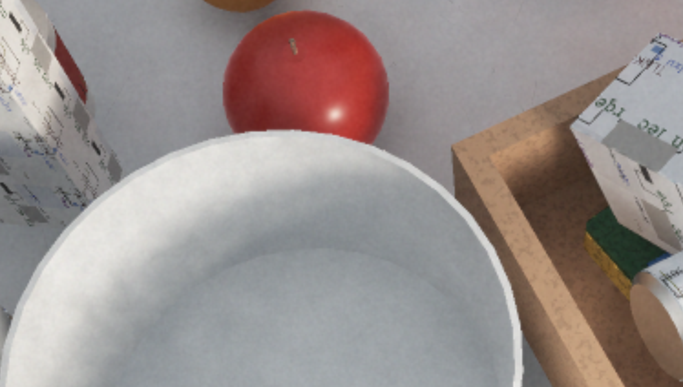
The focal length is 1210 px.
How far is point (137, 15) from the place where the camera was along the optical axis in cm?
68.8

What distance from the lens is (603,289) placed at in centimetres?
58.1

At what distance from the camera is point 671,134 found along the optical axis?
485mm

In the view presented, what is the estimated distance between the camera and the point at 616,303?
577mm

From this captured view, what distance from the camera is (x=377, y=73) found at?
0.588 m

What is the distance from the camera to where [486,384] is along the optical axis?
566mm

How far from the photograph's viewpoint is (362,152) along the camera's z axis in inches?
19.89

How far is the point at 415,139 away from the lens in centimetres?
63.3
